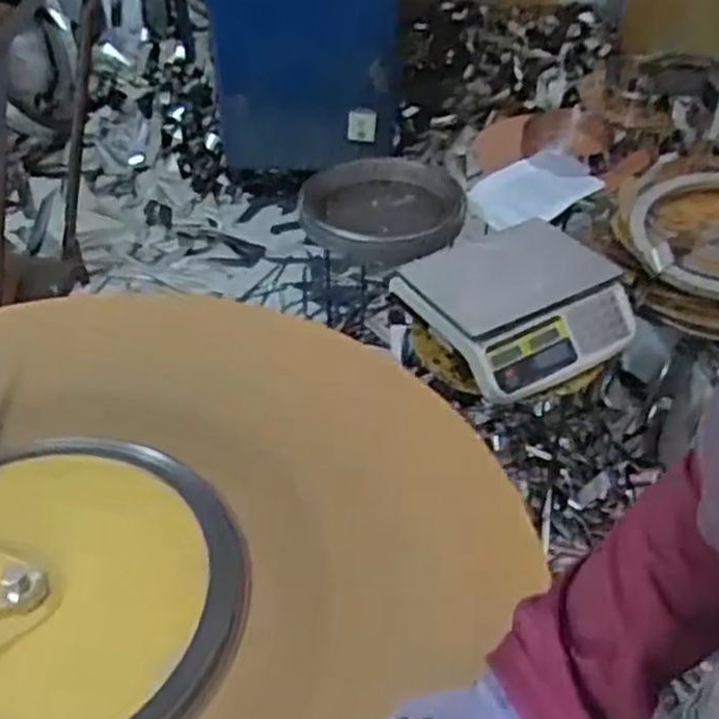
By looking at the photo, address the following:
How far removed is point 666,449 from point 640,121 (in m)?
1.083

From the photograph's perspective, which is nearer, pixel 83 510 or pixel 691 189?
pixel 83 510

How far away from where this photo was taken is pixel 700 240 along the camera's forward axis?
1513 millimetres

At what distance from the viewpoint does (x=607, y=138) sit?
2.354 meters

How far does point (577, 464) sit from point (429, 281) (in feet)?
1.991

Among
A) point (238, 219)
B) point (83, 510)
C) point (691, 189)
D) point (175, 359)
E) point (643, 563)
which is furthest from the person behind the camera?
point (238, 219)

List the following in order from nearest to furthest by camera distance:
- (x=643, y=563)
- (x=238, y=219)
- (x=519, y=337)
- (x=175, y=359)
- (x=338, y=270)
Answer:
(x=643, y=563) < (x=175, y=359) < (x=519, y=337) < (x=338, y=270) < (x=238, y=219)

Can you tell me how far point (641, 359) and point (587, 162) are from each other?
49.4 cm

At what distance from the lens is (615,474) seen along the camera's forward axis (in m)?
1.674

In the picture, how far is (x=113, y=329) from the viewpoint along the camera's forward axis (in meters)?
0.783

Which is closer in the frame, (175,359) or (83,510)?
(83,510)

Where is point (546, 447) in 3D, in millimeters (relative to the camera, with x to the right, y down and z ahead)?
(416, 199, 1738)

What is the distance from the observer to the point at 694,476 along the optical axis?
0.435 meters

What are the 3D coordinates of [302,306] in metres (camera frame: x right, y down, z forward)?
(-0.169, -0.152, 2.291)

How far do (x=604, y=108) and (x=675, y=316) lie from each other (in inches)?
40.11

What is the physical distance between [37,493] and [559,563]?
1.146 metres

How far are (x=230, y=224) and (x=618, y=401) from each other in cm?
144.3

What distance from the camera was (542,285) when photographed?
1.433 meters

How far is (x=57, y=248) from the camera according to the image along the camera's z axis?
8.127ft

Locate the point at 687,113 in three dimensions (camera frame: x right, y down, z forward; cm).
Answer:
(83.0, -61.8, 206.9)

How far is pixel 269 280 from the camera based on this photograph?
7.852 ft

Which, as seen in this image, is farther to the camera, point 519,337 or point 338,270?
point 338,270

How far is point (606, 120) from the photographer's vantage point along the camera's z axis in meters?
2.301
